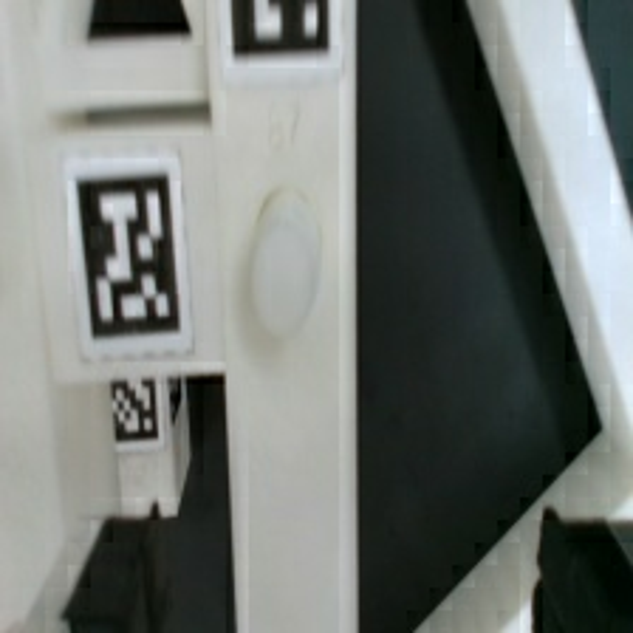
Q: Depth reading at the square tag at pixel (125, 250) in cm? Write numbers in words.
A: Ten centimetres.
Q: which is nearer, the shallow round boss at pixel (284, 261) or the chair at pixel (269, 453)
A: The shallow round boss.
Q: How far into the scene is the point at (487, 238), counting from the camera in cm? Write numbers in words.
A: Twenty centimetres.
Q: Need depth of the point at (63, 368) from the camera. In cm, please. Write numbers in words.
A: Ten centimetres.
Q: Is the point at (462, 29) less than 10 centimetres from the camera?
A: No.
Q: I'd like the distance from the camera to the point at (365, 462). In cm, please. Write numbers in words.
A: Twenty-two centimetres.
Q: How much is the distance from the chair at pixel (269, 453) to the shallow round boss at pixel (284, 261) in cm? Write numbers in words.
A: Three centimetres.
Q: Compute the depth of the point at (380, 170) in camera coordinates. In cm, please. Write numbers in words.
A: Twenty centimetres.
